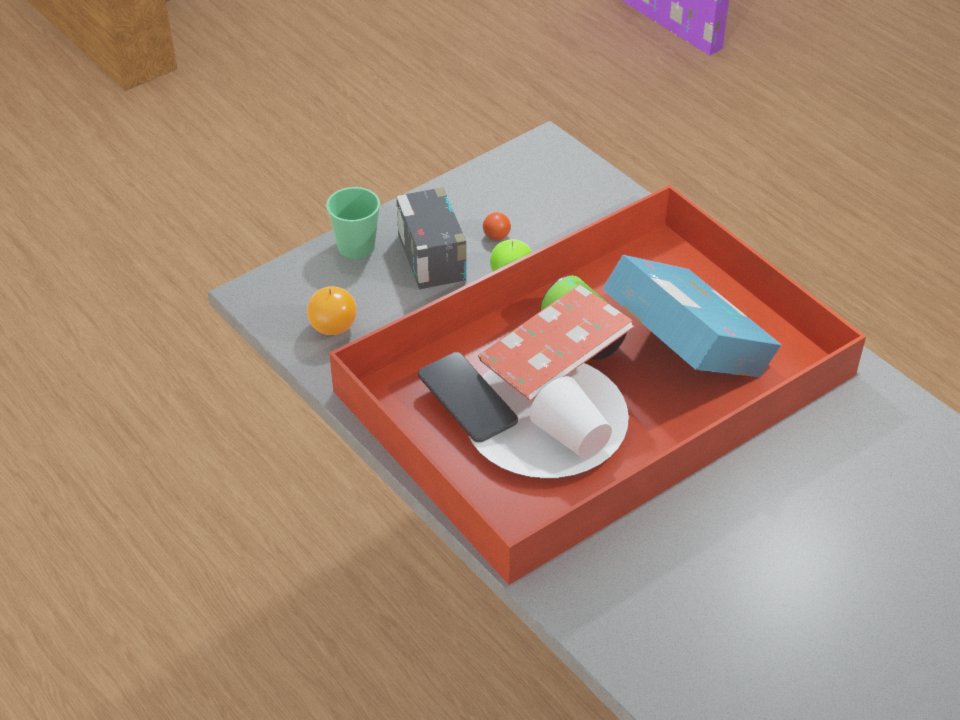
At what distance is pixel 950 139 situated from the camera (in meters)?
3.538

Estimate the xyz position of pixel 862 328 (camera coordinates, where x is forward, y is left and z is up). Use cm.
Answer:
(309.4, -78.9, 6.5)

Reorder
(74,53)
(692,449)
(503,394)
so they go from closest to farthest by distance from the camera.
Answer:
(692,449), (503,394), (74,53)

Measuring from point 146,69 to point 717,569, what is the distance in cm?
235.1

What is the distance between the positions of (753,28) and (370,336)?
2192mm

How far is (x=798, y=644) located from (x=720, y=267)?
655 millimetres

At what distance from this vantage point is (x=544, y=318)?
6.695ft

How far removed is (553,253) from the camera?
2161mm

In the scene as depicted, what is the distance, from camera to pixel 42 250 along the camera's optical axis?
3.264m

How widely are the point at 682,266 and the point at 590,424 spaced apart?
1.367ft

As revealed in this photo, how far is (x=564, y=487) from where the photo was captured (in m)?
1.929

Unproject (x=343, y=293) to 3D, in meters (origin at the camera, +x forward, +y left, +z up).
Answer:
(2.100, 0.191, 0.093)

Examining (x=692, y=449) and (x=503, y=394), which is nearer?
(x=692, y=449)

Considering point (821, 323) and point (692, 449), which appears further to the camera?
point (821, 323)

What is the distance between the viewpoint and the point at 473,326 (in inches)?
84.07

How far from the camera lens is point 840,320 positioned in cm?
204.1

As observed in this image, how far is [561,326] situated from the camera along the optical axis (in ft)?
6.621
